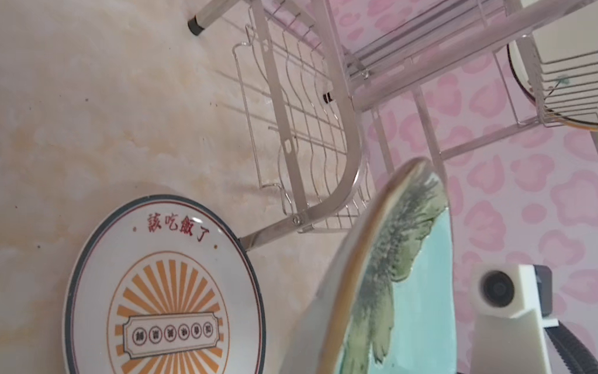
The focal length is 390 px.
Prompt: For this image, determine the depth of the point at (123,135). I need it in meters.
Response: Approx. 0.308 m

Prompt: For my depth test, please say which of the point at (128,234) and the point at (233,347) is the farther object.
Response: The point at (233,347)

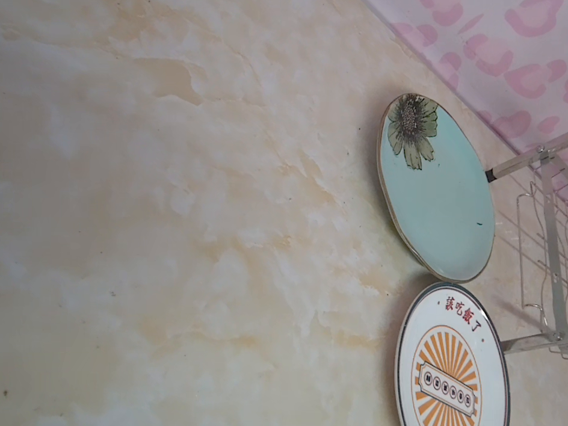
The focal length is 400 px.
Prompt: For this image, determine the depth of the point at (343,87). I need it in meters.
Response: Approx. 0.403 m

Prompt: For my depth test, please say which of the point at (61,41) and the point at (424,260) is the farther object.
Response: The point at (424,260)

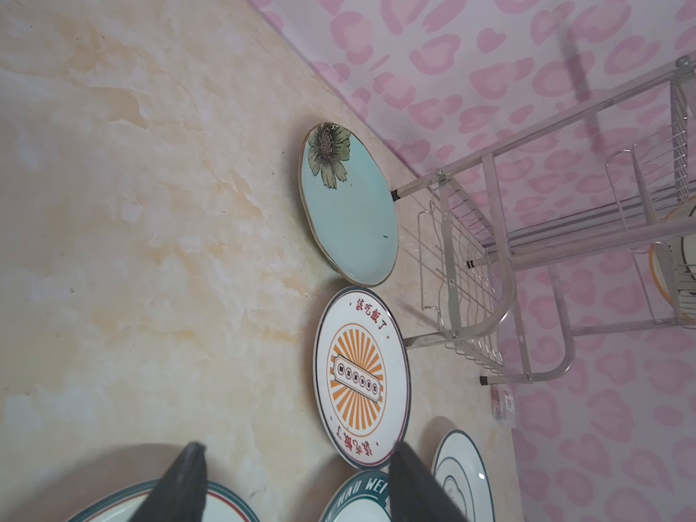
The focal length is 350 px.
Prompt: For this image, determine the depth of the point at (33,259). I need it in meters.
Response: Approx. 0.177 m

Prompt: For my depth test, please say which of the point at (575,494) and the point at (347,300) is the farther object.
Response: The point at (575,494)

